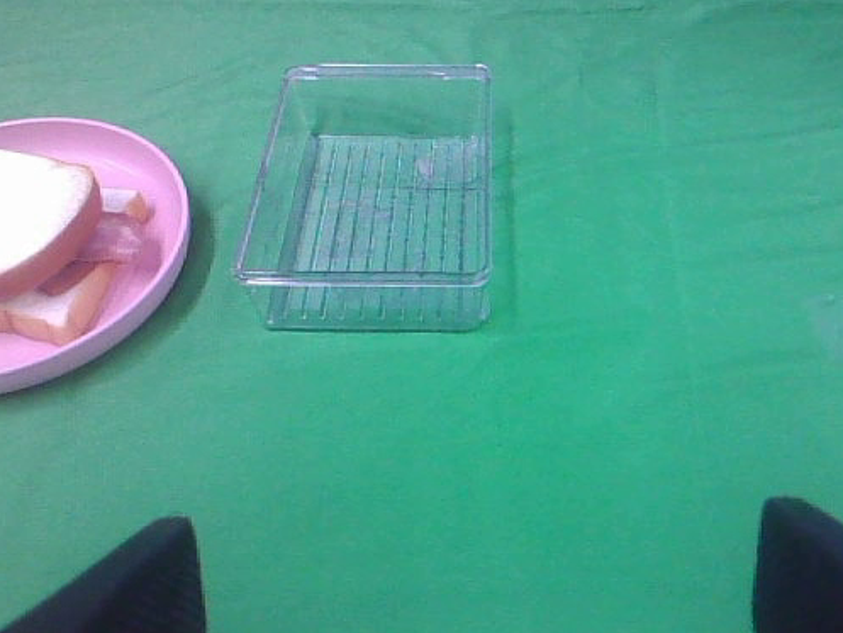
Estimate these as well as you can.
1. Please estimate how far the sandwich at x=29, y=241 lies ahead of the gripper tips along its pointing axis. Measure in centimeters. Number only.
32.7
